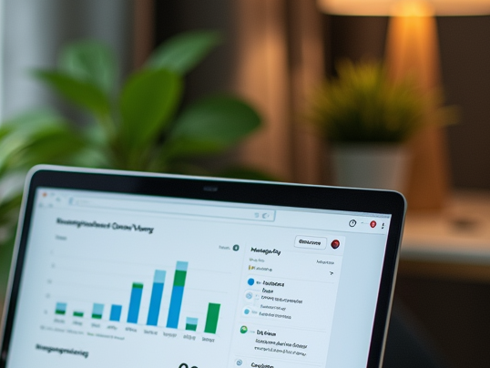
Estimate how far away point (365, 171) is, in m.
2.572
